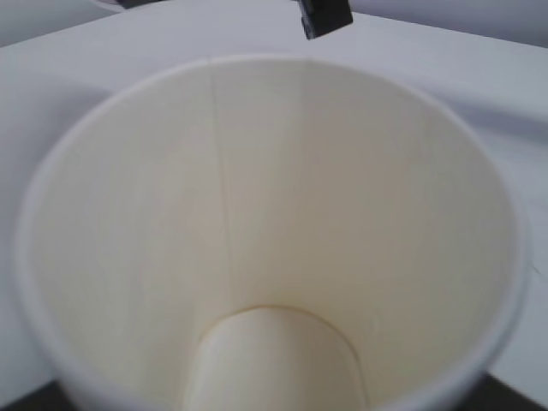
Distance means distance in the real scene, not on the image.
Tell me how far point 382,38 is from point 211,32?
0.664 feet

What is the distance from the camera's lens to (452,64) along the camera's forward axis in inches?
17.40

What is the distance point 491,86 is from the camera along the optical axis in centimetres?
39.4

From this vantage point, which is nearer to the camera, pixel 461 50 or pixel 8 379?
pixel 8 379

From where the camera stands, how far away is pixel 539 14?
522mm

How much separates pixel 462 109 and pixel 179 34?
1.000ft

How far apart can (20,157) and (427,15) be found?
53.6cm

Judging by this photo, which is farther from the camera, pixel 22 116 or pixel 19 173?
pixel 22 116

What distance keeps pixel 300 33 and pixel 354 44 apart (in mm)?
67

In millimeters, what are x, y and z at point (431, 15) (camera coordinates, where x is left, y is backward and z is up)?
(-215, -579, 239)

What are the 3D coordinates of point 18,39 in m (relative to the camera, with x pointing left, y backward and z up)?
(0.258, -0.429, 0.153)

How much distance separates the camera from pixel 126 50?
0.415 meters

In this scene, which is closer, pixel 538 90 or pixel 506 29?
pixel 538 90

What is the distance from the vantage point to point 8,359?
14.6 cm

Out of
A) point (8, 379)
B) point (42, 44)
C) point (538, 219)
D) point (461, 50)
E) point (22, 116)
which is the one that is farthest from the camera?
point (461, 50)

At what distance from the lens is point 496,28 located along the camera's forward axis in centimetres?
55.1

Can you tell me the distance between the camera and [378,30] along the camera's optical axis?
538 millimetres

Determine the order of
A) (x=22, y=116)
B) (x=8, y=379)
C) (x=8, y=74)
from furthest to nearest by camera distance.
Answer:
(x=8, y=74) → (x=22, y=116) → (x=8, y=379)

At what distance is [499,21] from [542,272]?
466 millimetres

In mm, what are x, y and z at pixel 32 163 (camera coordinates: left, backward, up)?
(140, -246, 16)

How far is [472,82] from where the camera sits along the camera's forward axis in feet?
1.311

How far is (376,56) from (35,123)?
13.03 inches

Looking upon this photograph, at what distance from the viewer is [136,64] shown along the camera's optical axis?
1.262ft
